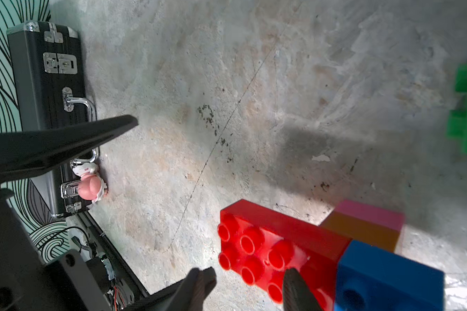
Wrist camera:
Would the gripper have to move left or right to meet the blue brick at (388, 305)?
Right
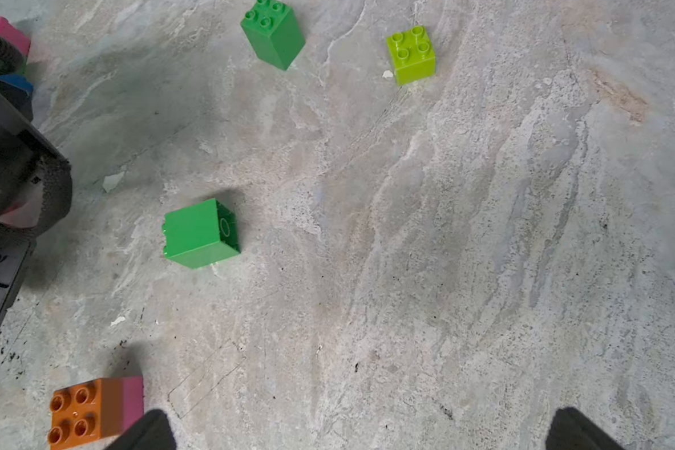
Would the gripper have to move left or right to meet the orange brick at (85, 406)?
Left
